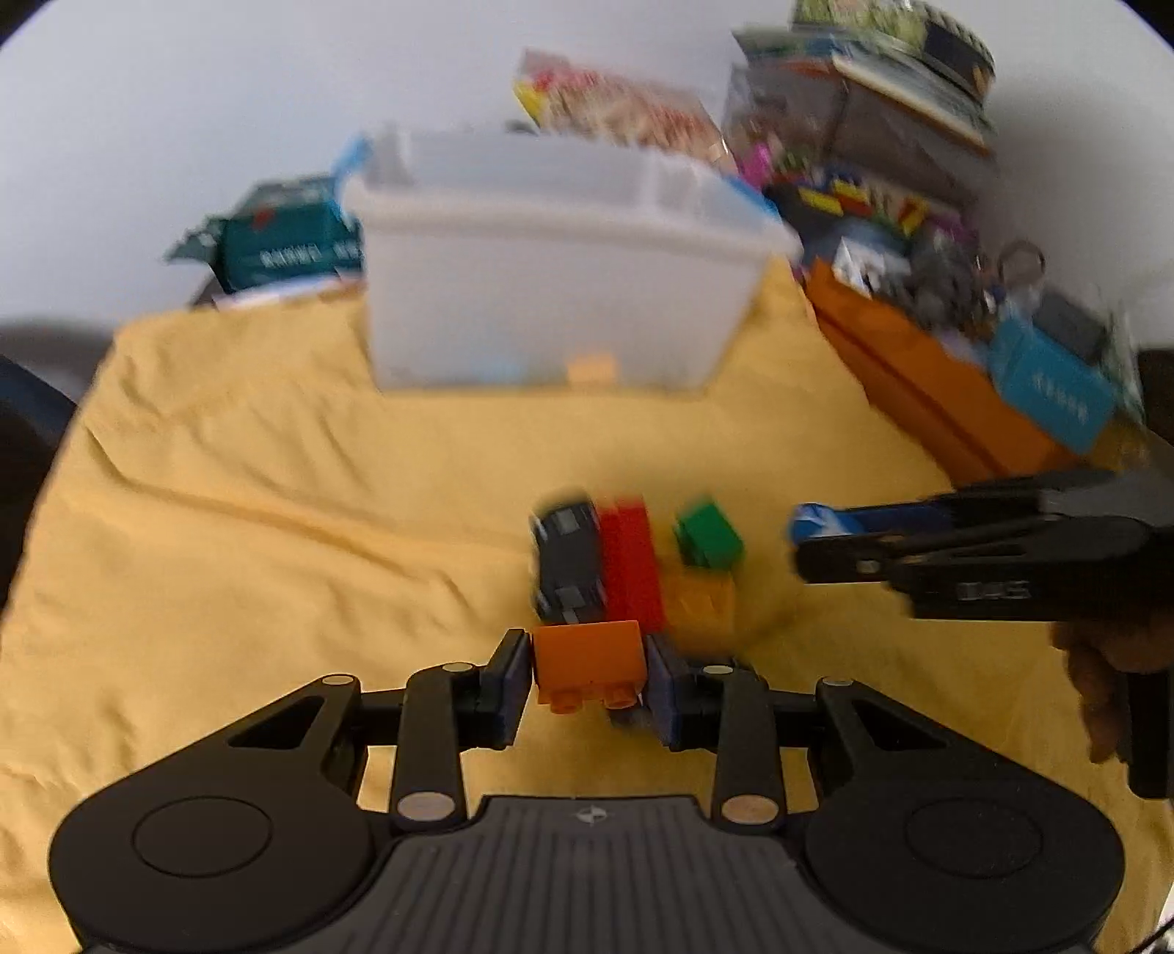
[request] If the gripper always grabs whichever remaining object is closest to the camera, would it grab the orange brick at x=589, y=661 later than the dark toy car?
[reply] No.
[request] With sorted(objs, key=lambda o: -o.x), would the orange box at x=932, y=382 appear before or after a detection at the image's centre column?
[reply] Before.
